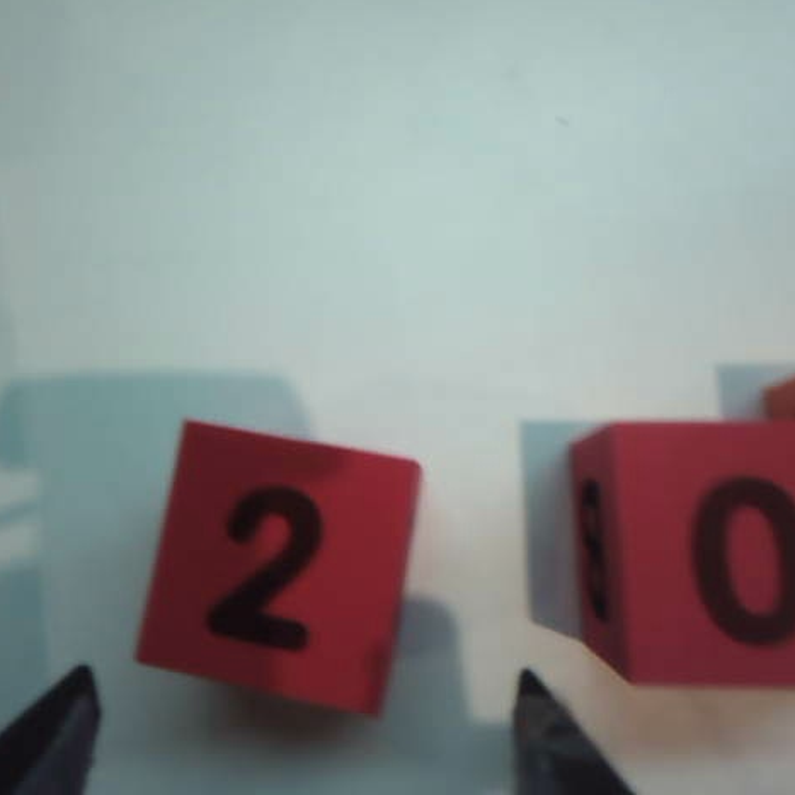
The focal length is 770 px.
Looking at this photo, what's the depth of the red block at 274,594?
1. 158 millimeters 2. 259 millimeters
1
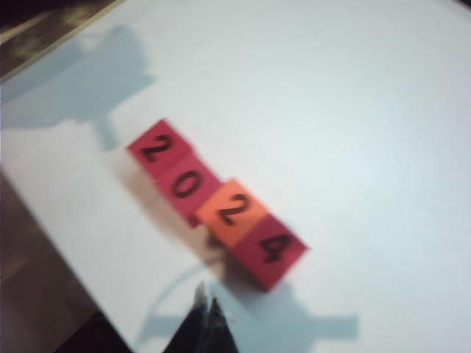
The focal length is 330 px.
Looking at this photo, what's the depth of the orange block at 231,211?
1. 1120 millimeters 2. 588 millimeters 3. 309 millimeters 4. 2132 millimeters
3
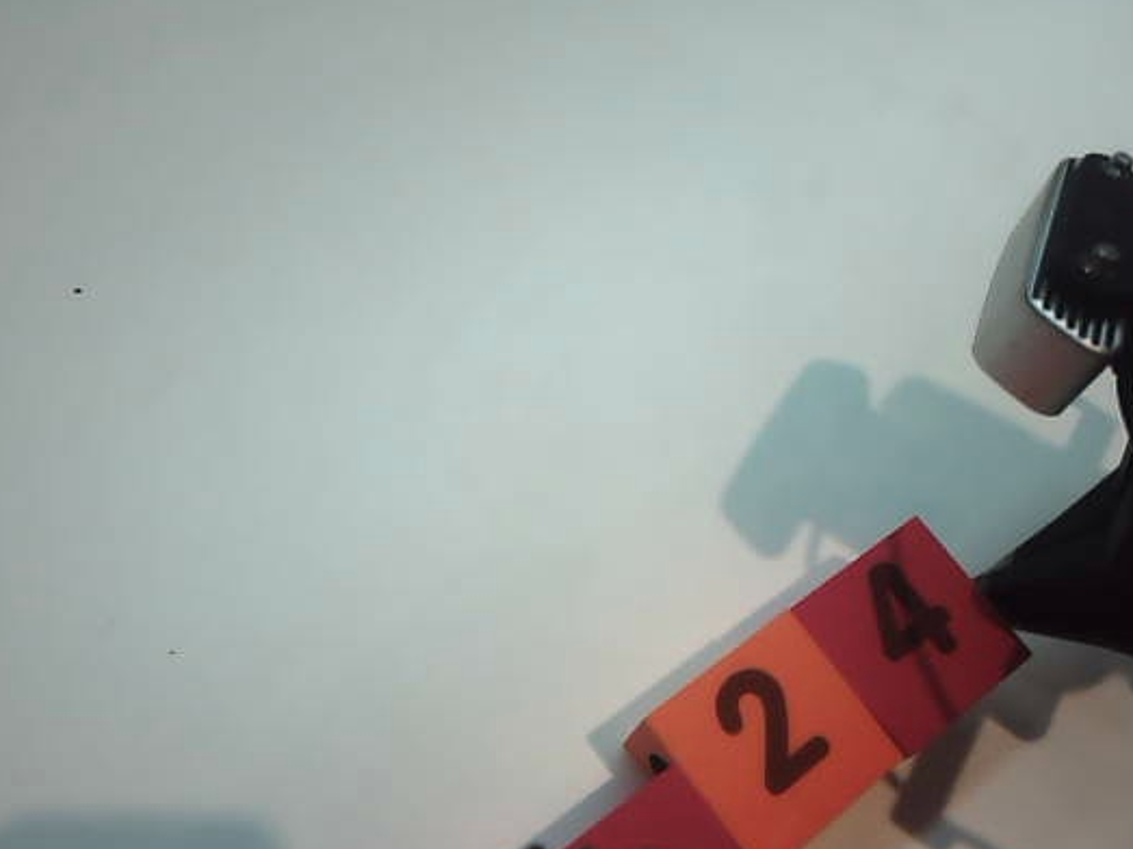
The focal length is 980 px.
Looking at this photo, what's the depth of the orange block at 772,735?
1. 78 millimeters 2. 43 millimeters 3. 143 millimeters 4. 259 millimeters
4
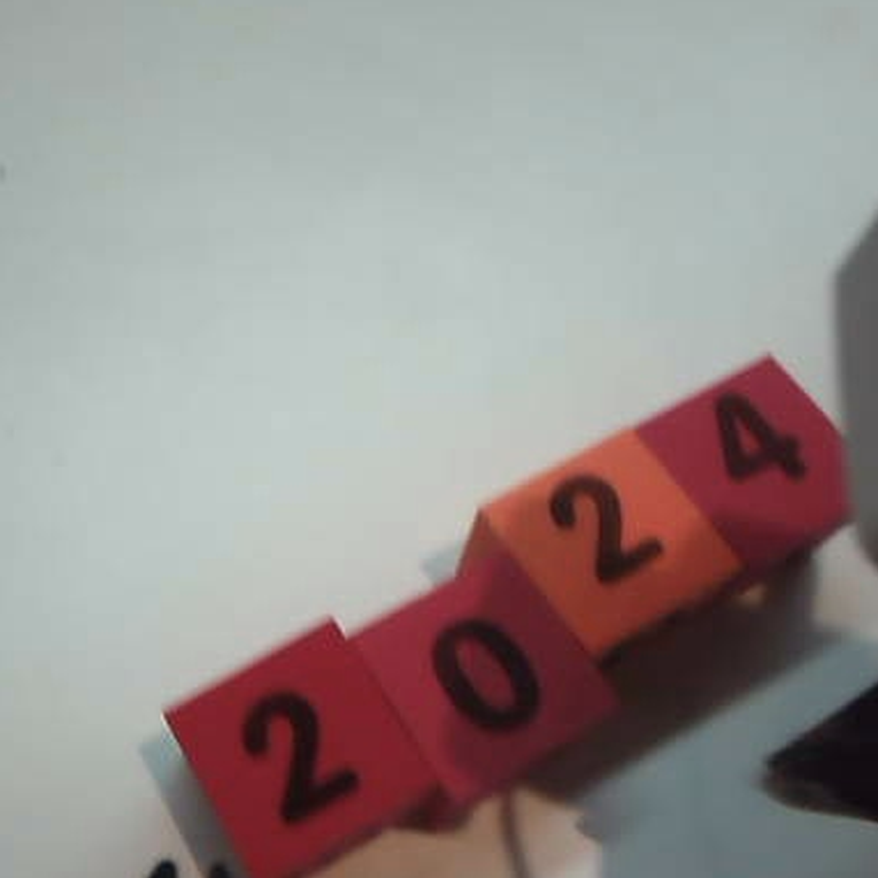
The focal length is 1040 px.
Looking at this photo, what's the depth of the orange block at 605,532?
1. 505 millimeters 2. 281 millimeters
2
